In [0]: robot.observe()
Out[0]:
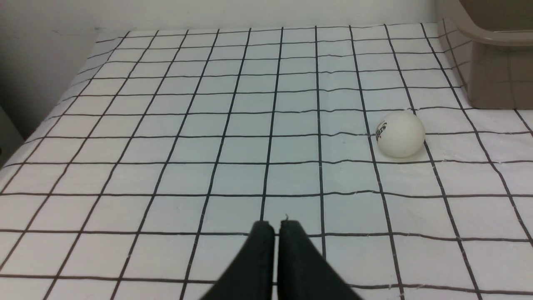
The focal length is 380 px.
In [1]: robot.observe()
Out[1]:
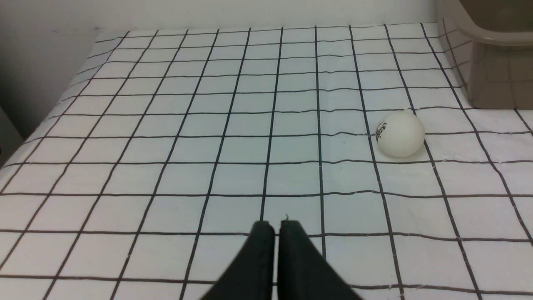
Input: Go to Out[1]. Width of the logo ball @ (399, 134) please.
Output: 4.0 centimetres wide.
